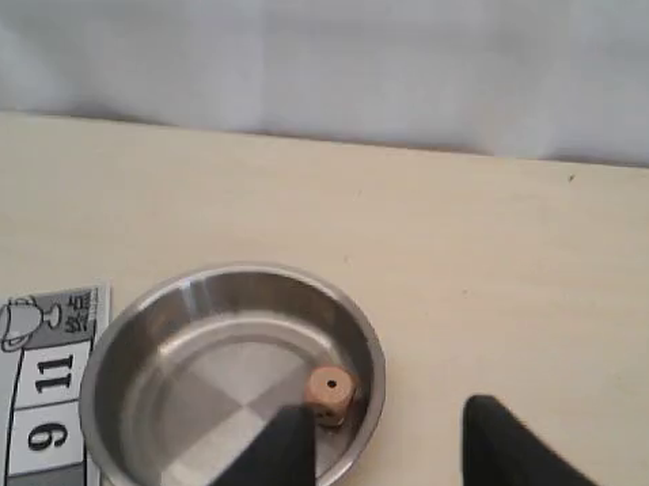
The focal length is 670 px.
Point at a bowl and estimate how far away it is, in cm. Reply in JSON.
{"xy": [193, 368], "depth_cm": 45.8}
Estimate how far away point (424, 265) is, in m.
0.529
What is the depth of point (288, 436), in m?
0.101
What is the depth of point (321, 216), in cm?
56.1
